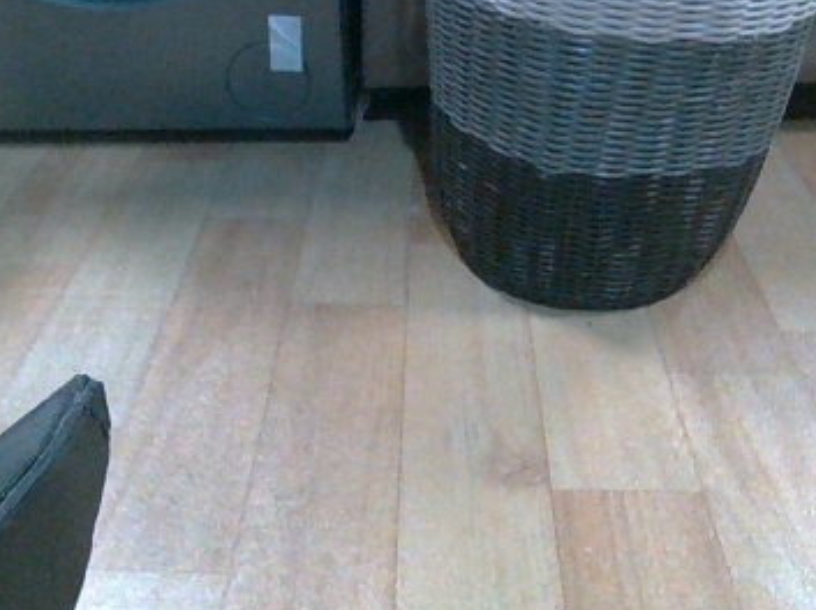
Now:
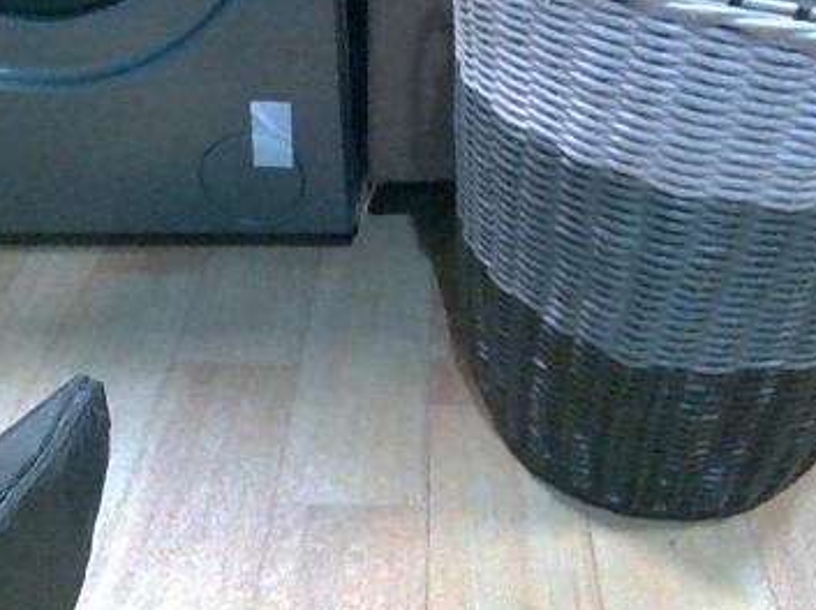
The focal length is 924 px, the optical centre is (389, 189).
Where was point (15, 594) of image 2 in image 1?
on the gripper
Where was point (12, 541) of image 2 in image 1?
on the gripper
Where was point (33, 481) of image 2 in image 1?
on the gripper
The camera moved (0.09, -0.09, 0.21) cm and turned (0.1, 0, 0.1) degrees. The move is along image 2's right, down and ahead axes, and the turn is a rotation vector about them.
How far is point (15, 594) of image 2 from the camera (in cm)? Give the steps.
In image 1: it moves with the camera, so can't triangulate
Depth: about 8.1 cm
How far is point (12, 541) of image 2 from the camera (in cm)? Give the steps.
In image 1: it moves with the camera, so can't triangulate
Depth: about 8.0 cm
